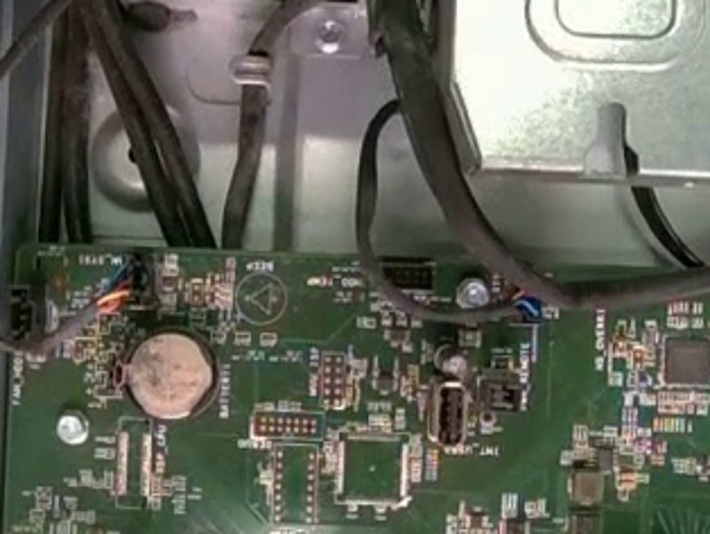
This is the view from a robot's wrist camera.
### please estimate depth for the point at (514, 188)
A rough figure will do. Don't use digits.
Two hundred thirty-one millimetres.

### please estimate depth for the point at (613, 460)
A rough figure will do. Don't use digits.
Two hundred fourteen millimetres.

### please estimate depth for the point at (57, 483)
A rough figure will do. Don't use digits.
Two hundred eleven millimetres.

### please estimate depth for the point at (591, 501)
A rough figure will do. Don't use digits.
Two hundred twelve millimetres.

### please estimate depth for the point at (543, 514)
A rough figure will do. Don't use digits.
Two hundred thirteen millimetres.

### please estimate depth for the point at (702, 26)
A rough figure will do. Don't use digits.
One hundred thirty-five millimetres.

